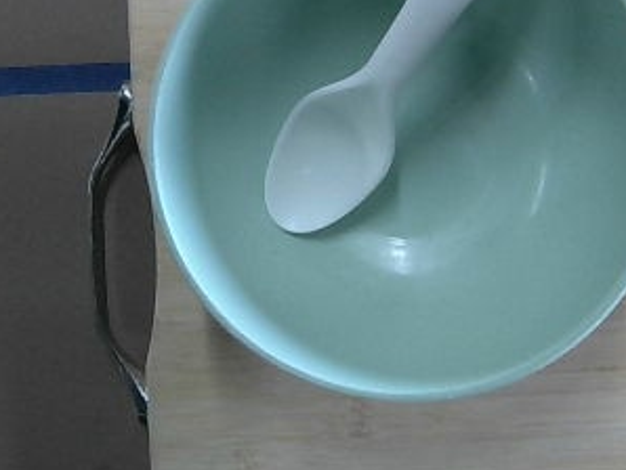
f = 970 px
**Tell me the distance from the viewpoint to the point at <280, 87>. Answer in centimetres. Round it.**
Estimated at 30 centimetres.

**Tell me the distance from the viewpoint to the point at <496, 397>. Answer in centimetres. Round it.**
Estimated at 33 centimetres.

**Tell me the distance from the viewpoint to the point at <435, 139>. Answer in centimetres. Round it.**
Estimated at 30 centimetres.

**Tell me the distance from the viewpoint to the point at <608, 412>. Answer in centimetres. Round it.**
Estimated at 32 centimetres.

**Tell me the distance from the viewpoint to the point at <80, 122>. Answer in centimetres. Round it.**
Estimated at 35 centimetres.

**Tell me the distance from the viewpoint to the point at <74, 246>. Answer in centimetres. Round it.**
Estimated at 35 centimetres.

